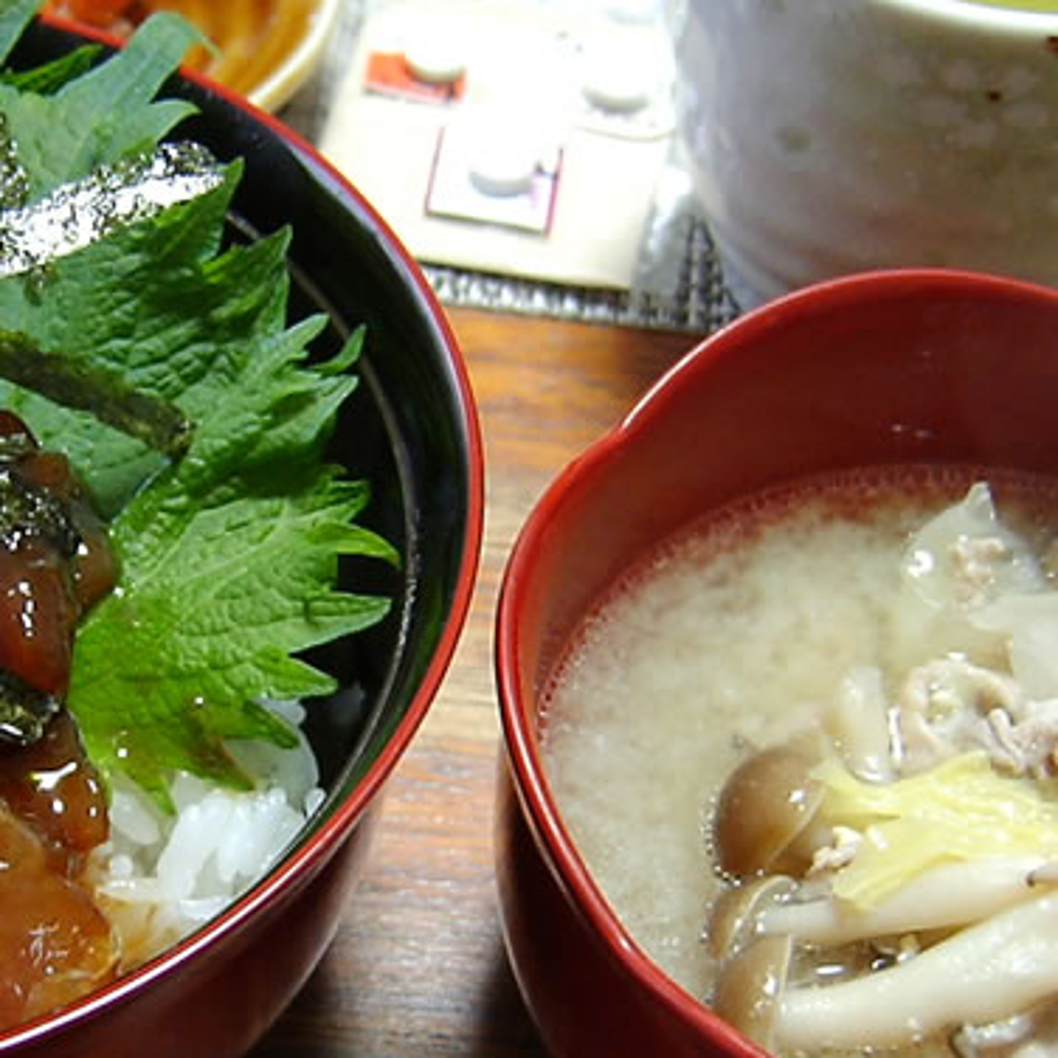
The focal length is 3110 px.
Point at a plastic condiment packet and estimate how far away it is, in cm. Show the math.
Pixel: (510, 122)
Opposite edges: (350, 43), (676, 201)
Apparent size = sqrt((676 - 350)^2 + (201 - 43)^2) = 362 px
Actual size: about 4.9 cm
Depth = focal length * actual size / apparent size = 3110 * 4.9 / 362 = 42.1 cm
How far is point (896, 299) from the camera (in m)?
0.33
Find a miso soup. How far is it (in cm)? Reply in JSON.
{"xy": [1034, 828], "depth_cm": 30.6}
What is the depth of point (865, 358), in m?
0.33
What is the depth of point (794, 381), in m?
0.33
